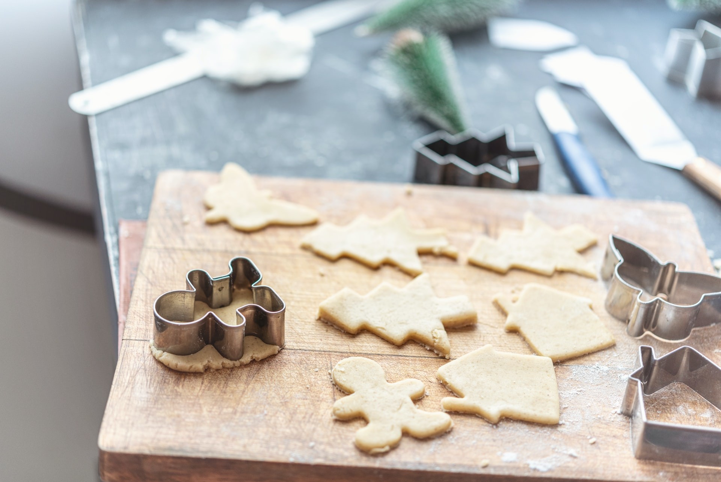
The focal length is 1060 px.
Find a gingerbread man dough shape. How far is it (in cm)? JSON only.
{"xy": [383, 405], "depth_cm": 52.2}
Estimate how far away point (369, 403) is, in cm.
52.3
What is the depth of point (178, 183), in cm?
66.4
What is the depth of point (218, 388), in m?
0.527
